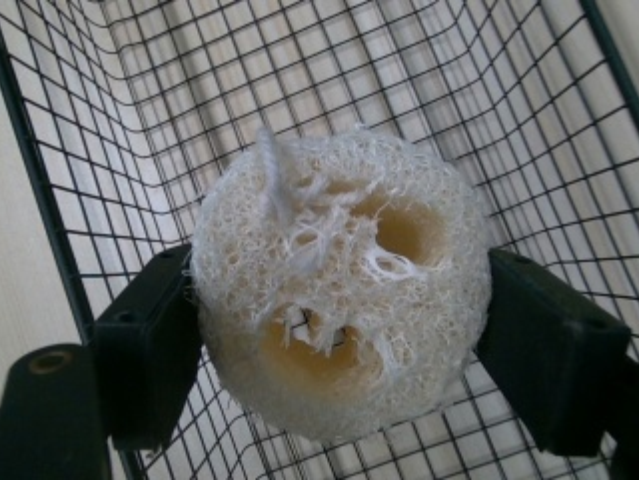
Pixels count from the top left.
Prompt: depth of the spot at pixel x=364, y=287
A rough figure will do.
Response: 7 cm

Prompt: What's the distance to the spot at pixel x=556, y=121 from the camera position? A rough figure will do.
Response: 18 cm

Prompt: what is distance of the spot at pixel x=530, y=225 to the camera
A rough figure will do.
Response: 18 cm

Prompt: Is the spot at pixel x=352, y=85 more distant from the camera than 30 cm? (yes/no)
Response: no

